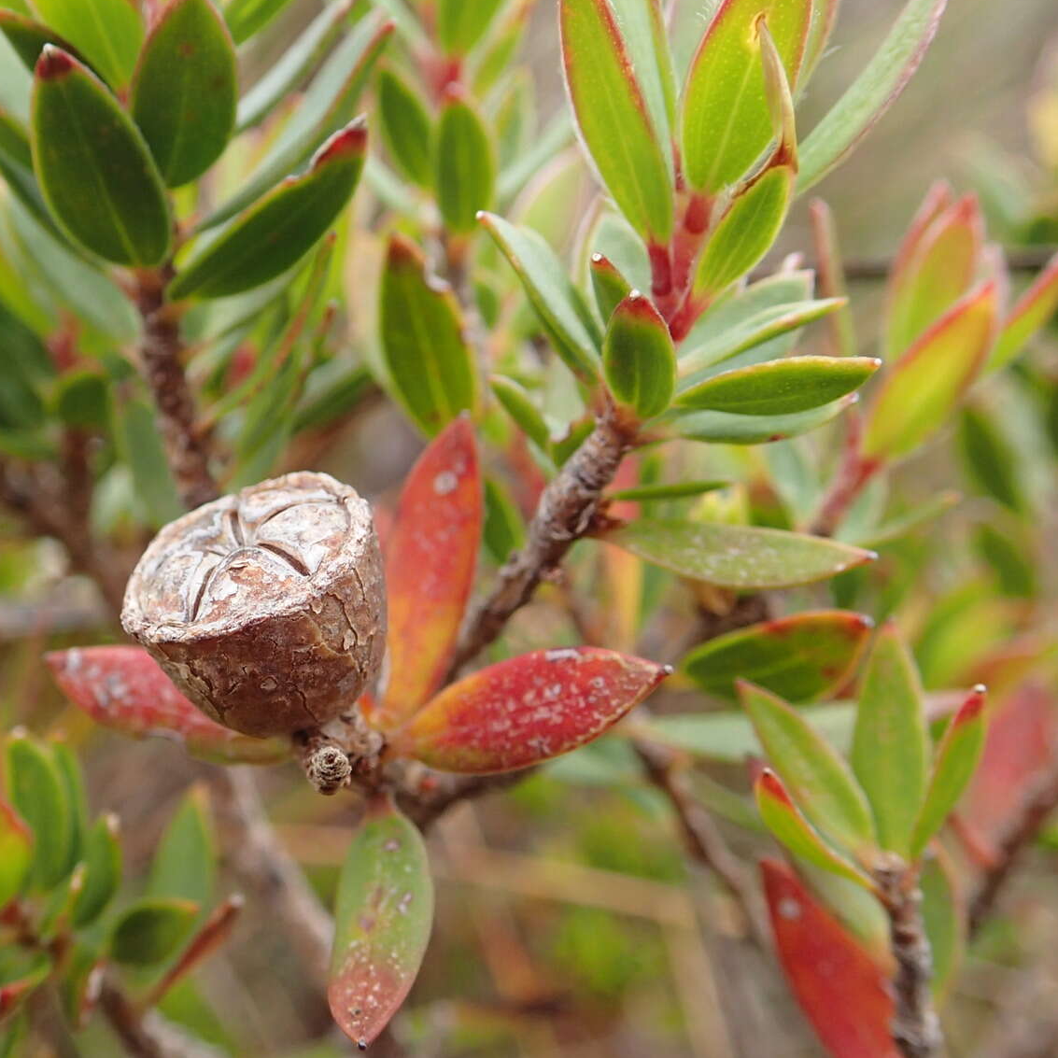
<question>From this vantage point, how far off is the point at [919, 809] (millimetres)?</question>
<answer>Roughly 99 millimetres.</answer>
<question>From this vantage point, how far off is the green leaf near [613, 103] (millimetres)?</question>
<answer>Roughly 84 millimetres.</answer>
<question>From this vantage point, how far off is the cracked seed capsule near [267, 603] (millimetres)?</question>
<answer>Roughly 79 millimetres.</answer>
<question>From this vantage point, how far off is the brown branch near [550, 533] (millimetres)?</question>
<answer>Roughly 95 millimetres.</answer>
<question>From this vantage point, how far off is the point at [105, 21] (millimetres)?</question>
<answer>Roughly 96 millimetres.</answer>
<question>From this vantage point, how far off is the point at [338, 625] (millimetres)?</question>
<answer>Roughly 81 millimetres.</answer>
